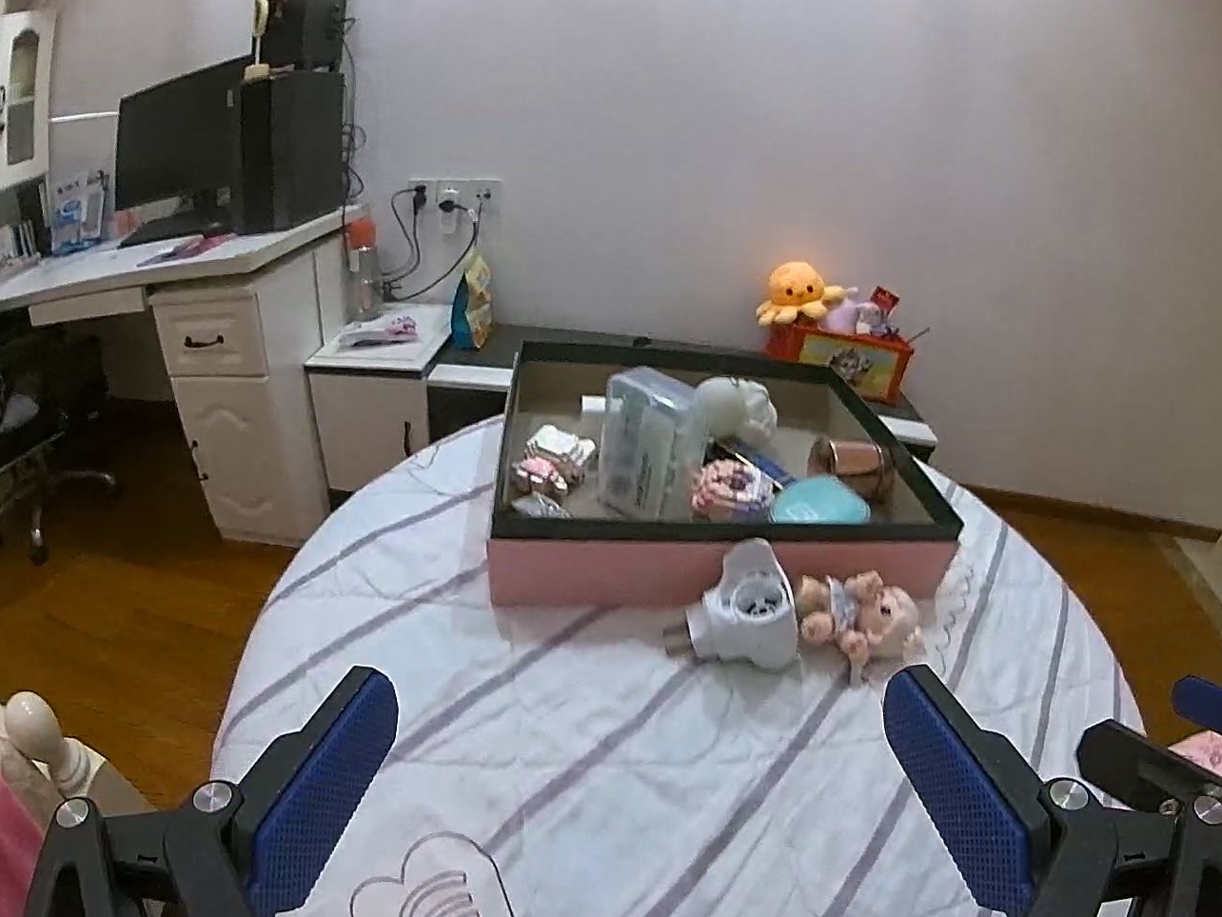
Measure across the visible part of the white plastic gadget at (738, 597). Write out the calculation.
Actual size ≈ 6.2 cm
Edge pixels: (729, 658), (748, 540)
Size in pixels = √((748 − 729)² + (658 − 540)²) = 120 px
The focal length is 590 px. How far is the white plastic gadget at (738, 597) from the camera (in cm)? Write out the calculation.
Depth = focal length × actual size / size in pixels = 590 × 6.2 / 120 = 30.5 cm
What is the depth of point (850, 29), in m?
1.022
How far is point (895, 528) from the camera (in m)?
0.316
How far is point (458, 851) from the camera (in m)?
0.194
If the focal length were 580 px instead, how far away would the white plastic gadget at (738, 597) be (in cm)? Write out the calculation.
Depth = focal length × actual size / size in pixels = 580 × 6.2 / 120 = 30.0 cm
